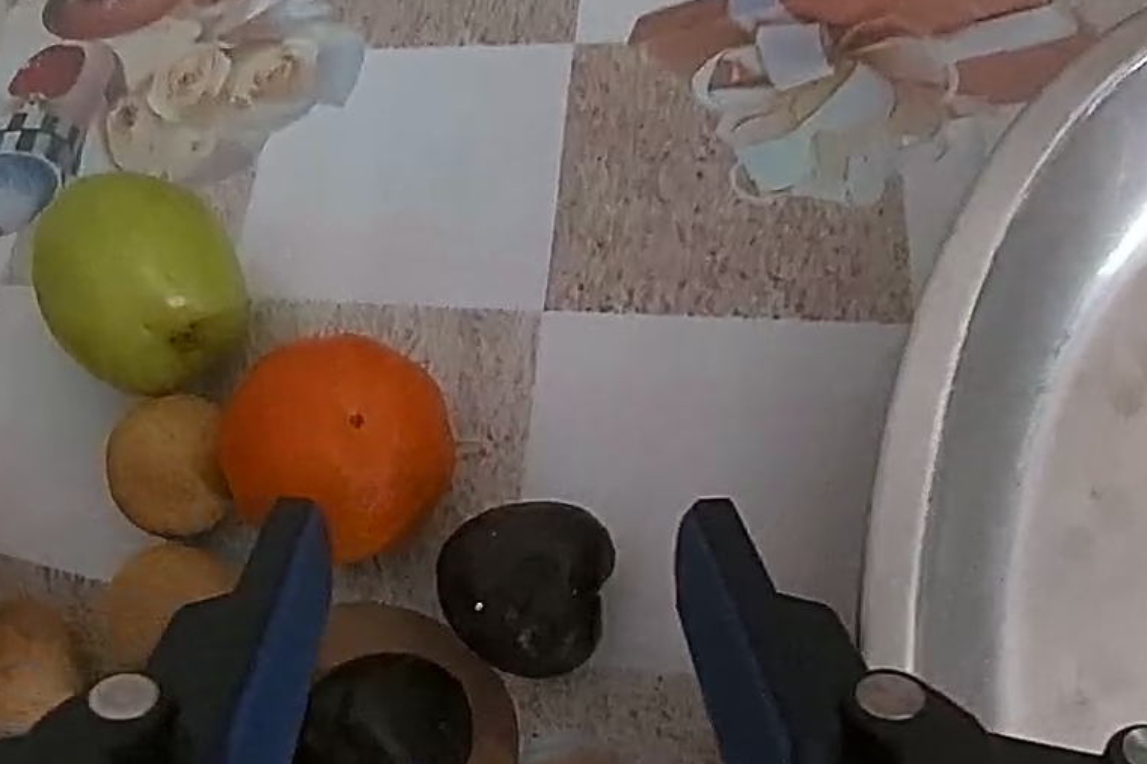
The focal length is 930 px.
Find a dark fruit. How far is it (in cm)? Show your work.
Location: (525, 588)
Opposite edges: (436, 570), (601, 601)
Span in pixels = √((601 − 436)² + (601 − 570)²) = 168 px
Real span ≈ 2.5 cm
Depth = focal length × real span ÷ span in pixels = 930 × 2.5 ÷ 168 = 13.8 cm
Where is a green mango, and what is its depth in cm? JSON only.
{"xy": [136, 279], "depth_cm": 15.0}
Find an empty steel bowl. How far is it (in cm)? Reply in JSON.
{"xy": [1027, 306], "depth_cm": 12.8}
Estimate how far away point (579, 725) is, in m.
0.134
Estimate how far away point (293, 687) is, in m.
0.090
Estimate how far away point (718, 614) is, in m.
0.096
